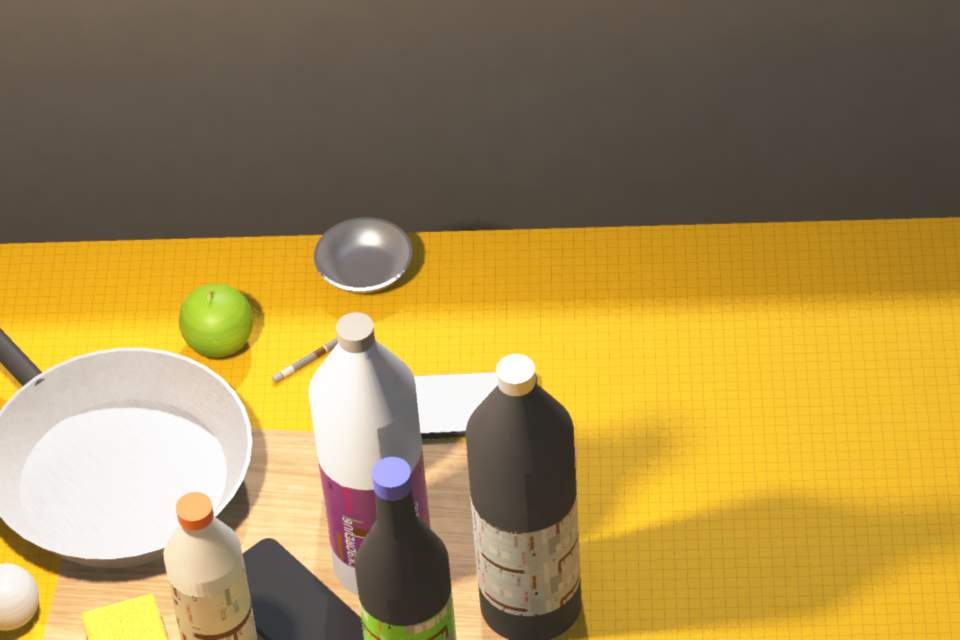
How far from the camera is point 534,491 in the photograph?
2.614 metres

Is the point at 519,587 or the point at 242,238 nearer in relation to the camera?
the point at 519,587

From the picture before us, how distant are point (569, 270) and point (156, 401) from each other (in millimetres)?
407

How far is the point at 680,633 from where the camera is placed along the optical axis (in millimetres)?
2769

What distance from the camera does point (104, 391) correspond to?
9.718 feet

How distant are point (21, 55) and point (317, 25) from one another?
0.980ft

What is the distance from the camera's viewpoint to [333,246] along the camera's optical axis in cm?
306.7

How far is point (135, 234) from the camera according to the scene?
3.417 metres

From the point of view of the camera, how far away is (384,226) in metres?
3.069

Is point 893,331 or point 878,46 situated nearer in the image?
point 893,331

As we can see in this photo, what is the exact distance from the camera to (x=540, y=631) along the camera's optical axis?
2.758 metres

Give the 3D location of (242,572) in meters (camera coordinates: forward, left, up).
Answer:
(2.688, 0.197, -0.209)

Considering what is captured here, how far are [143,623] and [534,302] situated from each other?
51.1cm

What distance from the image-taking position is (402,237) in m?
3.057

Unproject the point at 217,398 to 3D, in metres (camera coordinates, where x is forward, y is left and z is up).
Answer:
(2.927, 0.237, -0.071)

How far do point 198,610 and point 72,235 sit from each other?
827 millimetres

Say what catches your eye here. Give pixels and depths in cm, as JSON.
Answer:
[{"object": "pan", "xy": [115, 450], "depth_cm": 292.8}, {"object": "bowl", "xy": [363, 255], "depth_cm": 306.9}]

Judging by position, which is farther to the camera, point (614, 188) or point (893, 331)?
point (614, 188)
